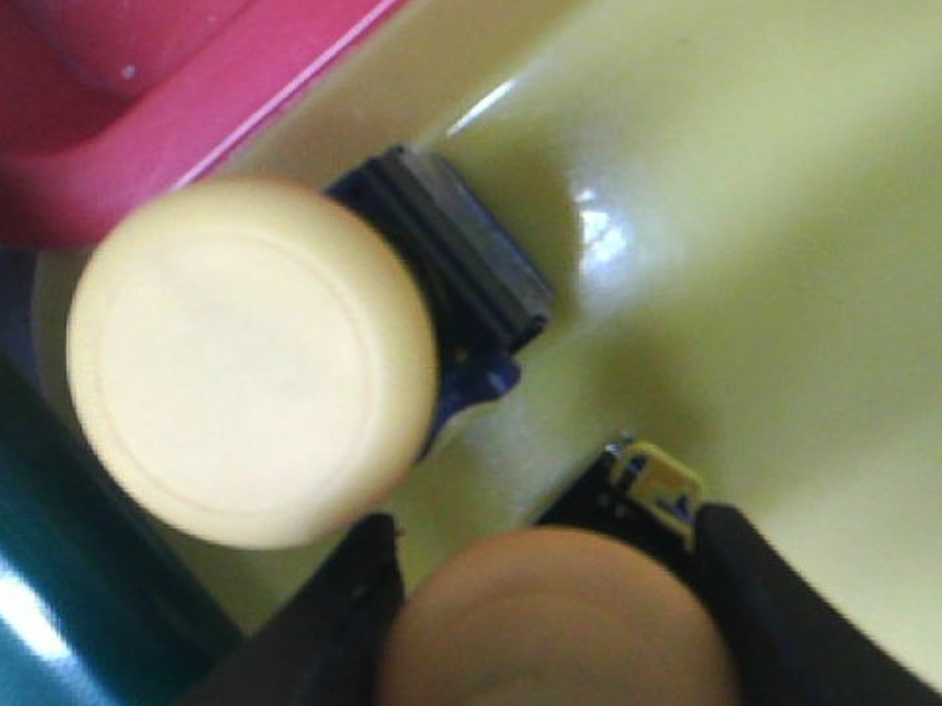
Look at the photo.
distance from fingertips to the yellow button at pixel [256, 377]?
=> 0.05 meters
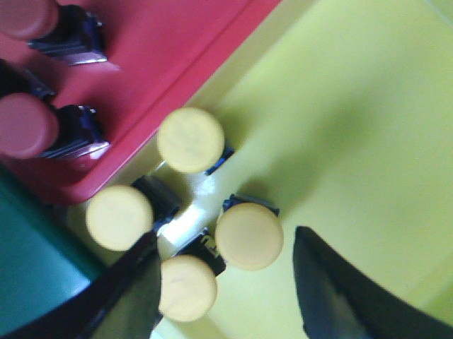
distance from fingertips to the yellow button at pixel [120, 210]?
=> 0.10 meters
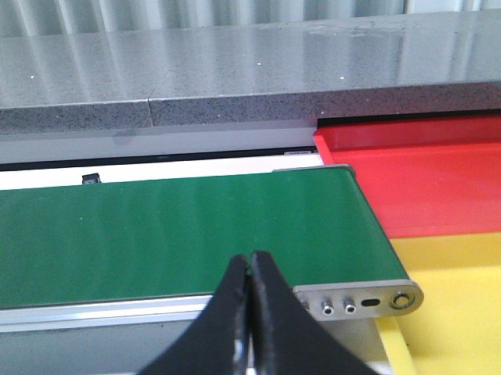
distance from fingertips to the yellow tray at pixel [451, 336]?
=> 0.23 meters
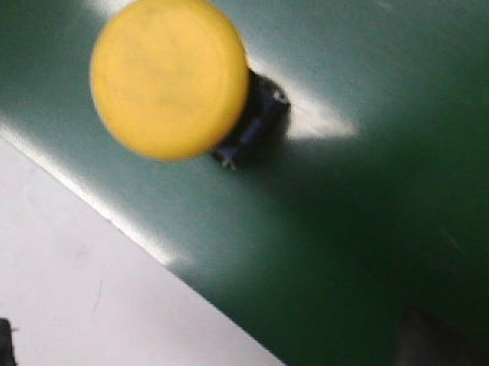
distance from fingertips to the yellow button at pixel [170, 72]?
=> 0.06 meters
